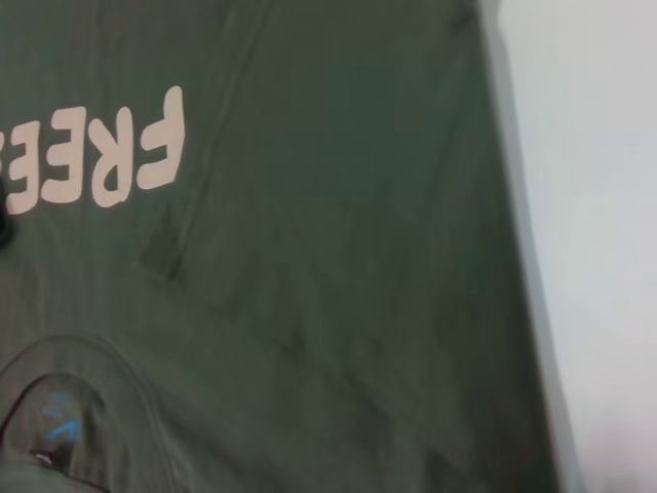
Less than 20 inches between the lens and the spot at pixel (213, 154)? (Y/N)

Y.

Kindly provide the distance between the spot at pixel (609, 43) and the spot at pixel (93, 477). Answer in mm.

Around 287 millimeters.

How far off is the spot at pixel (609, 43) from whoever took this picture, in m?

Around 0.194 meters.

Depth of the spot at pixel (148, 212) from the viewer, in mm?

Around 304 millimeters.

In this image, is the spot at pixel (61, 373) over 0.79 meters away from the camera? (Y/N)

N.

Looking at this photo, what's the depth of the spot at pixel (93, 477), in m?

Around 0.303 meters.

